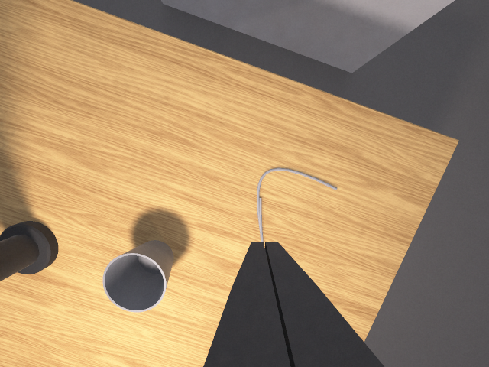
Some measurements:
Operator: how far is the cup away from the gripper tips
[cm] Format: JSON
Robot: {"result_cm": 34.6}
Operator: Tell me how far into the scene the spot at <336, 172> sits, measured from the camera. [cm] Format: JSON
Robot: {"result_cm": 40.1}
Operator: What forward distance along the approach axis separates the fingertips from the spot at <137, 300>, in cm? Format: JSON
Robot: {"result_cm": 20.1}
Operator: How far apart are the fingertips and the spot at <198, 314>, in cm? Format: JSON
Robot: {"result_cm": 37.2}
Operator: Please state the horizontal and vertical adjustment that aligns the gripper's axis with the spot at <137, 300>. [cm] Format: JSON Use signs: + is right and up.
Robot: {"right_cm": -17.5, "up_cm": -17.1}
